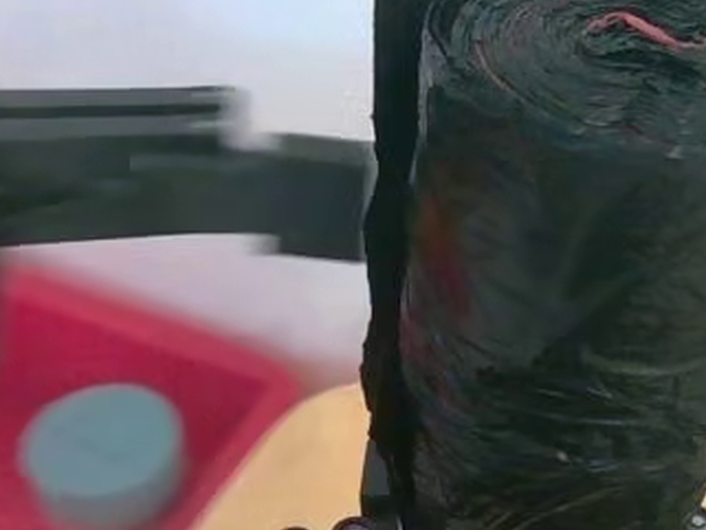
> Between pixel (91, 117) and pixel (632, 297), which is nearer the lens?
pixel (632, 297)
> How long would a straight line from pixel (632, 297) to pixel (207, 438) be?
0.323 m
> Given 0.59 m, is pixel (238, 392) nearer the camera than that?
yes
